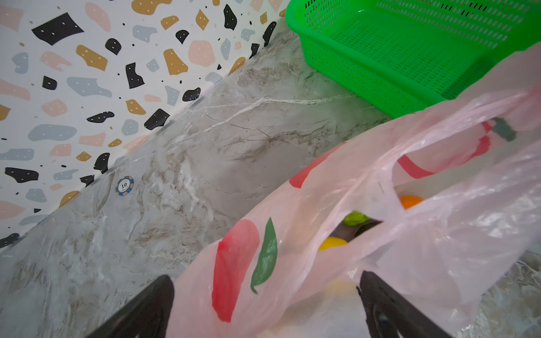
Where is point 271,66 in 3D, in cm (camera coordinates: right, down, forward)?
(1.1, -24.5, 44.3)

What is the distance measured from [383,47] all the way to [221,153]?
389mm

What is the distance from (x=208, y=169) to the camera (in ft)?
1.22

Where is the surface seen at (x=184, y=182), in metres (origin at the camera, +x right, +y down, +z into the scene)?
(-0.162, 0.009, 0.371)

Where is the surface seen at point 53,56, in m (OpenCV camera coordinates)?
(-0.326, -0.176, 0.289)

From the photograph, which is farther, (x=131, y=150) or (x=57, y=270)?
(x=131, y=150)

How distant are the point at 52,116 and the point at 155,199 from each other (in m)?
0.21

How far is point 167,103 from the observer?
17.40 inches

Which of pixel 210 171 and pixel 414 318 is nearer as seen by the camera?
pixel 414 318

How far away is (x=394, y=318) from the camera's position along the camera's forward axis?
2.76 inches

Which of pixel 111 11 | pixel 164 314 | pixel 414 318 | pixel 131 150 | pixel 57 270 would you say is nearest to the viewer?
pixel 414 318

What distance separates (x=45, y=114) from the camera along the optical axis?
32.3 centimetres

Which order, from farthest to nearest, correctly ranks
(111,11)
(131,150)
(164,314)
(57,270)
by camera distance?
(131,150), (57,270), (111,11), (164,314)

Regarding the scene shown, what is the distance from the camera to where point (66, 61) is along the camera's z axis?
11.85 inches

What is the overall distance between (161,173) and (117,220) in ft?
0.38

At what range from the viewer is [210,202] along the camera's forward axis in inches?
13.56

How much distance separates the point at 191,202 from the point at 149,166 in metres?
0.14

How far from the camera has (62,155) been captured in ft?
1.23

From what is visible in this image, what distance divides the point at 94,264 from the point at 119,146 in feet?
0.77

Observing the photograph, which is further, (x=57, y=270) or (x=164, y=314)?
(x=57, y=270)

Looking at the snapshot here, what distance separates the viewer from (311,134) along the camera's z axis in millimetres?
355

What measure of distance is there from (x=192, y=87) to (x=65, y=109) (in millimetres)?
231

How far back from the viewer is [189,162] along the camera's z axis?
38.6 cm
